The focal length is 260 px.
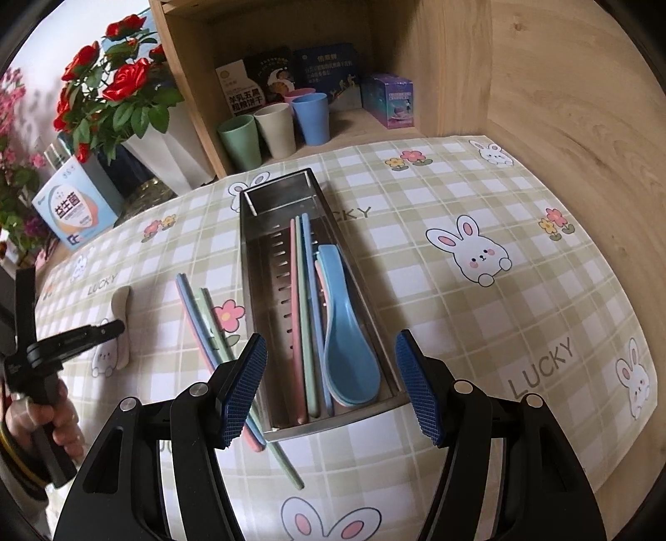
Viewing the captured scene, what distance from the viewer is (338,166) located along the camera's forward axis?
0.381 m

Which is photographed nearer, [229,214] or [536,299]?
[536,299]

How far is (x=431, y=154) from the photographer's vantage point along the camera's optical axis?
14.77 inches

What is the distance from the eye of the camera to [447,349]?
192 mm

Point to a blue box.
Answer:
(75, 208)

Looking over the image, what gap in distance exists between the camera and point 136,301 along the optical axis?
281 millimetres

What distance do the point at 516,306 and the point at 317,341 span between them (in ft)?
0.632

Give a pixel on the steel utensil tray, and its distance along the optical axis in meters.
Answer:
(254, 266), 0.242 meters

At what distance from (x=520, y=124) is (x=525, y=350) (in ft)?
1.312

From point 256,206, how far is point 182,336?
0.189m

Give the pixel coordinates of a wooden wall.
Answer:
(583, 125)

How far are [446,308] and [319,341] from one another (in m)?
0.116

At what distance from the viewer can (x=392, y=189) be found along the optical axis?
326 mm

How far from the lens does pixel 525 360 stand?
6.64 inches

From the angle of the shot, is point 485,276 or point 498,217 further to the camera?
point 498,217

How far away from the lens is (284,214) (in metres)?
0.325

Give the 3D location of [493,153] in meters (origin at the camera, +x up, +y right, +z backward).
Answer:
(0.228, 0.305, -0.364)

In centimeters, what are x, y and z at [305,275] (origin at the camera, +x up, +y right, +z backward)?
(0.1, -2.3, -25.6)

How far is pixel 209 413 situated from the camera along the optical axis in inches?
2.64

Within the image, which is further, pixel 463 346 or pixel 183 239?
pixel 183 239
